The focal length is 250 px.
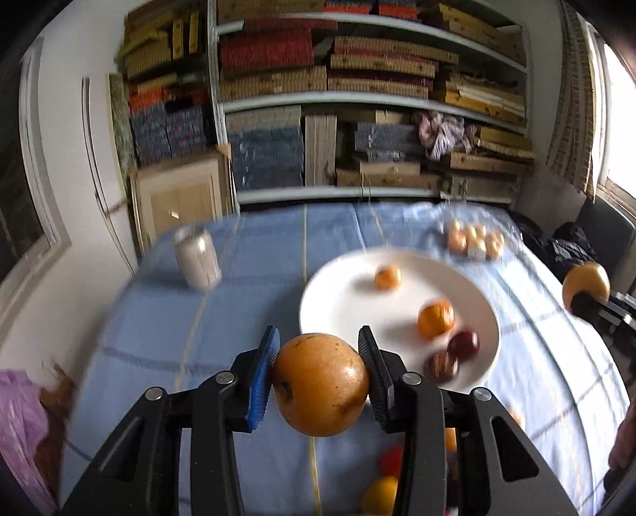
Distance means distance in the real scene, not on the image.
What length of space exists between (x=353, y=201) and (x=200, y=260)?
111.2cm

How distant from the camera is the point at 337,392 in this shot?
79 millimetres

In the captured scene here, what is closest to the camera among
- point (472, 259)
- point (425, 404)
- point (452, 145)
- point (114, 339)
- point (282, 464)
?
point (425, 404)

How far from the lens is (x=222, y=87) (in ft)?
2.921

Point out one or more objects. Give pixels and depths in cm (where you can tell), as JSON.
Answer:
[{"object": "round orange-yellow fruit", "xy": [321, 384], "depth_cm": 8.0}, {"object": "brown fruit", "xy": [441, 365], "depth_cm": 21.8}, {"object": "purple bag", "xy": [20, 420]}, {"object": "drink can", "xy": [197, 258], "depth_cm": 33.4}, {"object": "plate", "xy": [350, 301], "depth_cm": 33.3}, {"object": "dark red plum", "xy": [463, 344], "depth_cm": 22.9}]

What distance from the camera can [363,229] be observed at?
501 millimetres

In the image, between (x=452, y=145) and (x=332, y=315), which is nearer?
(x=332, y=315)

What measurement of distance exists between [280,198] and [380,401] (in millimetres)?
1329

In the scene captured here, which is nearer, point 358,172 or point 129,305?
point 129,305

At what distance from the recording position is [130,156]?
3.419ft

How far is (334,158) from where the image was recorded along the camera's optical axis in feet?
4.042

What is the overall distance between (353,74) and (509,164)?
1.040 metres

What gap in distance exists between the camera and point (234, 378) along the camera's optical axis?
7.8cm

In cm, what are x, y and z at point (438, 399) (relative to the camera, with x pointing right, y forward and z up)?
(3.8, 6.4, -4.2)

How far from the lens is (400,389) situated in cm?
7.4

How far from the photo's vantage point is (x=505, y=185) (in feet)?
3.782

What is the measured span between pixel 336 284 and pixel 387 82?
1.164 metres

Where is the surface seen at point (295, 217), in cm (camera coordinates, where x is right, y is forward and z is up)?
(-5.6, 55.2, 12.1)
